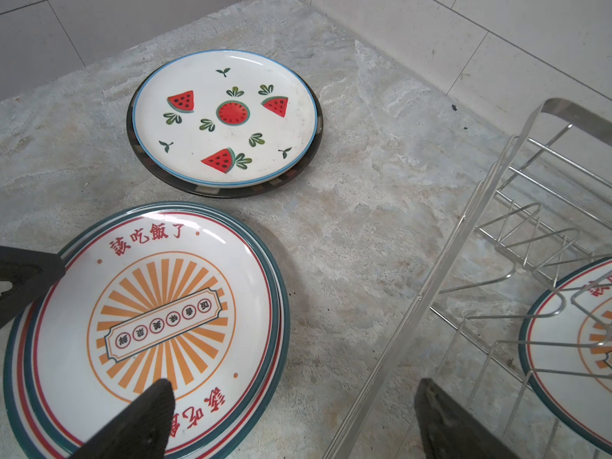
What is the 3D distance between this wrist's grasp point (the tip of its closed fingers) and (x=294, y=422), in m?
0.14

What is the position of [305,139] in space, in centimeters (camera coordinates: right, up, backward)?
(-0.3, 9.6, -30.6)

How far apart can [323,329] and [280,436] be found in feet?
0.28

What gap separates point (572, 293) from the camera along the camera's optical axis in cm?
25.5

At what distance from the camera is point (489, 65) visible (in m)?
0.41

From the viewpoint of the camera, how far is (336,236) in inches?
11.17

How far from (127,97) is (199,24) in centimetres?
18.3

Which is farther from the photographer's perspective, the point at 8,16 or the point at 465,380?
the point at 8,16

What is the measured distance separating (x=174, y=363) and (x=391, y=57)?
0.54 metres

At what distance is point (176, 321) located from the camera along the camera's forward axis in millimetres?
198

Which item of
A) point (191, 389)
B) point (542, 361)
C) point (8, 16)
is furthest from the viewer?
point (8, 16)

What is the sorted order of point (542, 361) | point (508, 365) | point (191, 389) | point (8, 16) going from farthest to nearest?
point (8, 16)
point (508, 365)
point (542, 361)
point (191, 389)

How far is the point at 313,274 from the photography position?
0.852 ft

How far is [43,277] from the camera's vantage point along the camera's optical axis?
0.519 feet

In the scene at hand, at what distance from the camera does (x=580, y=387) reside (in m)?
0.20

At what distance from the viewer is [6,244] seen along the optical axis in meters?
0.22

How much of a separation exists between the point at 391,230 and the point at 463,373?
0.473 ft

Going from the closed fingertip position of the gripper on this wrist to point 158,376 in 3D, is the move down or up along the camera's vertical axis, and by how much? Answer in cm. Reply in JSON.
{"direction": "down", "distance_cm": 4.7}

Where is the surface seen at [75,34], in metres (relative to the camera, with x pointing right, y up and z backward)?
(-0.333, 0.264, -0.366)

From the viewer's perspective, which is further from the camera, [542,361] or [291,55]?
[291,55]

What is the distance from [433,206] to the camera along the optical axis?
0.33 m

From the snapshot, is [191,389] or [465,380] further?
[465,380]

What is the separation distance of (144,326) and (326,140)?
282 mm

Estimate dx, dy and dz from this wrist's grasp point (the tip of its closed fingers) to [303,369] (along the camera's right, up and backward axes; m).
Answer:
(0.005, -0.058, -0.128)

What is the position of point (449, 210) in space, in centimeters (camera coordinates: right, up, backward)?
(17.1, 2.0, -32.6)

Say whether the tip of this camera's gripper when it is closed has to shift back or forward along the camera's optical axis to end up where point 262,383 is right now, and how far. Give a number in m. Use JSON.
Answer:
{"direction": "forward", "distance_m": 0.085}

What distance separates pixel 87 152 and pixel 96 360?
224 mm
